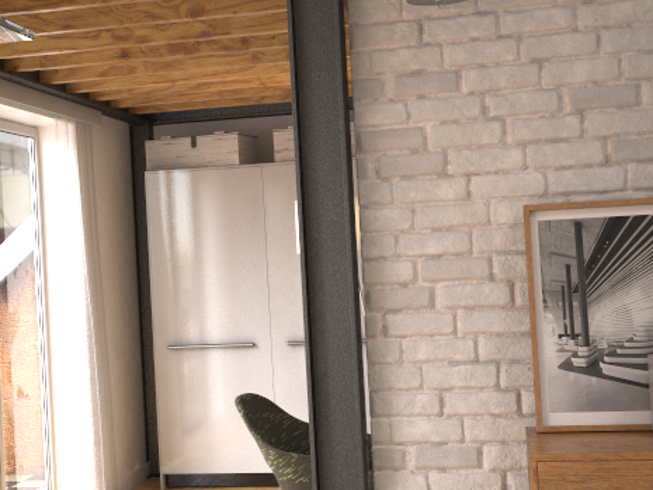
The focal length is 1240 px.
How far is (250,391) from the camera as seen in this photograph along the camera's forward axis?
7671 mm

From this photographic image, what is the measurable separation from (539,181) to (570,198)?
0.29 feet

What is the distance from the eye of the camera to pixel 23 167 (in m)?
6.91

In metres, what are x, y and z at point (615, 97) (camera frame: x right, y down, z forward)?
(0.74, -0.38, 3.31)

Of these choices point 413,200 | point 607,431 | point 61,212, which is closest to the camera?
point 607,431

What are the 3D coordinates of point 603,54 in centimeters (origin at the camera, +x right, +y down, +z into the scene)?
(71, -50, 331)

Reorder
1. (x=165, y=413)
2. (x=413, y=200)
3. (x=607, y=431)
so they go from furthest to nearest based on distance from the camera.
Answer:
1. (x=165, y=413)
2. (x=413, y=200)
3. (x=607, y=431)

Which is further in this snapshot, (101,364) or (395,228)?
(101,364)

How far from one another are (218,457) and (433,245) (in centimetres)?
463

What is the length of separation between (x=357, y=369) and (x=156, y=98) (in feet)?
14.5

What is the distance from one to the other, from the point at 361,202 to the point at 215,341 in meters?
4.43

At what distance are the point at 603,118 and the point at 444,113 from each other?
405 mm

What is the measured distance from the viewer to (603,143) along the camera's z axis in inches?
130

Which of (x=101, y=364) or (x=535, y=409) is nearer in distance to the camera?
(x=535, y=409)

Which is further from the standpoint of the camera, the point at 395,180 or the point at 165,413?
the point at 165,413

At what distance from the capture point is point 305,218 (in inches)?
133

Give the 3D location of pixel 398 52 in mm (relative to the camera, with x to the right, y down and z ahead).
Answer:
(190, -518, 3381)

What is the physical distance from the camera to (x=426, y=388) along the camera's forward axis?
11.1ft

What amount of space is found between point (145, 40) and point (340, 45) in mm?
2190

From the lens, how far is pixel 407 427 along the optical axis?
11.1ft

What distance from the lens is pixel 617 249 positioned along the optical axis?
128 inches

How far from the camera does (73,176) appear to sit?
6938 millimetres

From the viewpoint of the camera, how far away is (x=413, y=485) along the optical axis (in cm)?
338
